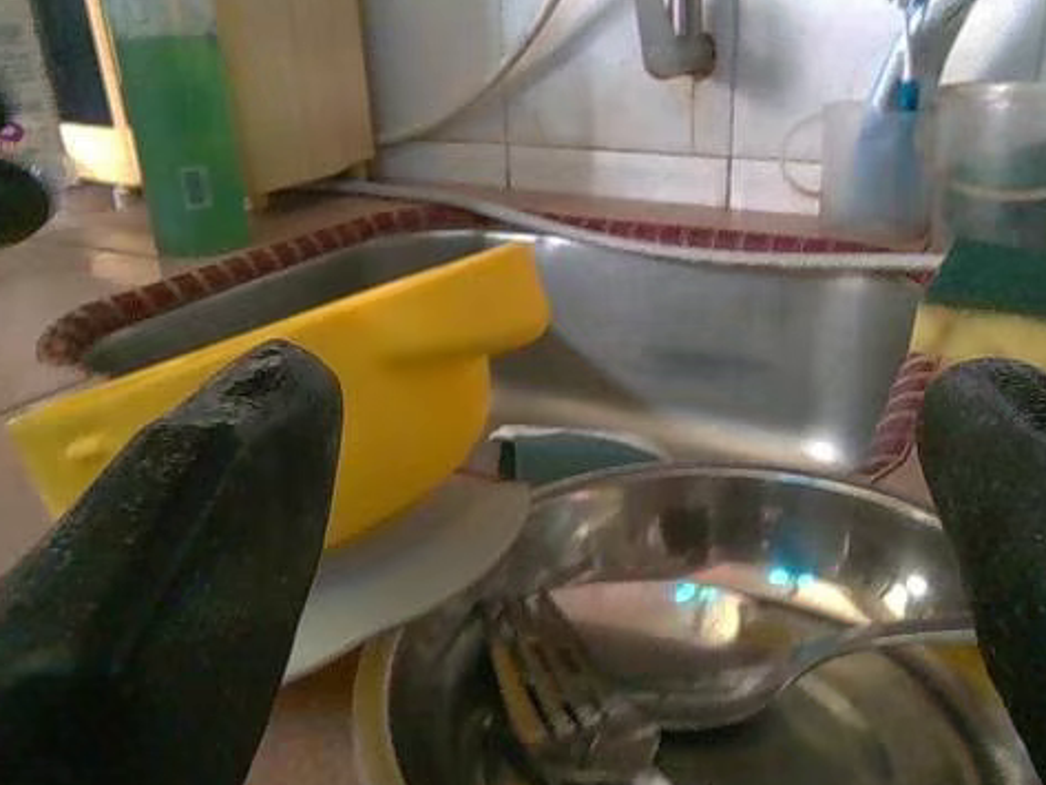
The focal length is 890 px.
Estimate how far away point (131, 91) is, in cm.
52.3
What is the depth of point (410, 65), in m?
0.726
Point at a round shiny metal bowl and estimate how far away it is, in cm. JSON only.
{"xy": [883, 772], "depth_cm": 17.8}
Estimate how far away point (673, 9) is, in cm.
56.9
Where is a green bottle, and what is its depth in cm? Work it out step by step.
Location: (155, 5)
Endpoints: (130, 119), (229, 99)
Apparent span = √((229 - 130)² + (119 - 99)²) = 101 px
Physical span ≈ 5.8 cm
Depth = focal length × physical span / apparent span = 890 × 5.8 / 101 = 51.1 cm
